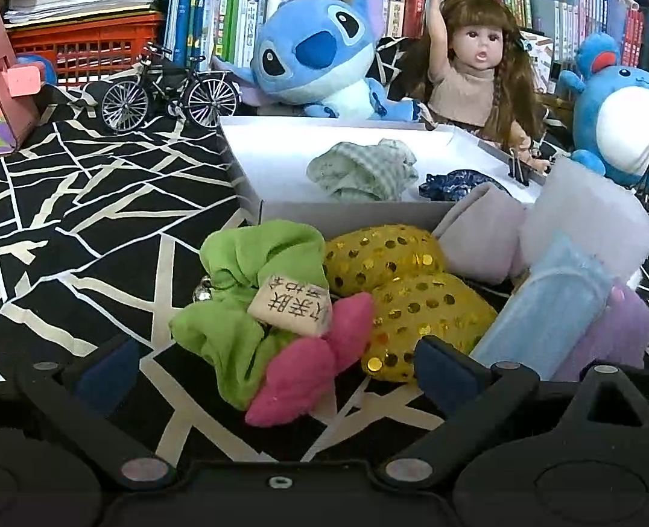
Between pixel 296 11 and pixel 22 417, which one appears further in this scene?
pixel 296 11

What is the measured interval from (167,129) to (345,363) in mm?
423

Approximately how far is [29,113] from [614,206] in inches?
22.68

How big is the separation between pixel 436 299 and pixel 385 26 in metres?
0.532

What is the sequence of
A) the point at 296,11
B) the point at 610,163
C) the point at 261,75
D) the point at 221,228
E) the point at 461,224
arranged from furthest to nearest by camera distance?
the point at 610,163
the point at 261,75
the point at 296,11
the point at 221,228
the point at 461,224

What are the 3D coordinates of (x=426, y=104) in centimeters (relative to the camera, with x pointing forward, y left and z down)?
(58.8, -14.5, -21.7)

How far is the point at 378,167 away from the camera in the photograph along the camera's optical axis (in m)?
0.303

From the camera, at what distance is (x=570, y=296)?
184mm

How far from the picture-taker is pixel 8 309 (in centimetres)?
19.8

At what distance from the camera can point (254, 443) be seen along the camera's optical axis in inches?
6.63

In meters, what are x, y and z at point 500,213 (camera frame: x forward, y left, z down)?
(0.266, -0.111, -0.030)

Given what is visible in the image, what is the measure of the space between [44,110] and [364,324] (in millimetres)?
513

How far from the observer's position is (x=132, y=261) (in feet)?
0.851

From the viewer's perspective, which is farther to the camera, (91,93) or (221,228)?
(91,93)

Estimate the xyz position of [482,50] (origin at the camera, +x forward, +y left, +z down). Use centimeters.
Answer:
(49.6, -20.4, -26.2)

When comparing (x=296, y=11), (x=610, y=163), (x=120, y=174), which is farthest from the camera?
(x=610, y=163)

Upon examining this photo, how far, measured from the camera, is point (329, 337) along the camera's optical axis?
18.0cm

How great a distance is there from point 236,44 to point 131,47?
144 millimetres

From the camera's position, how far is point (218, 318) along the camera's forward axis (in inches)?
6.75

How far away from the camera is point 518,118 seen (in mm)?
544

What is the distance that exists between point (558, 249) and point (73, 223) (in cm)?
30.2

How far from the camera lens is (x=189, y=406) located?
177 millimetres

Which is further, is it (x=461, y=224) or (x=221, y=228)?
(x=221, y=228)
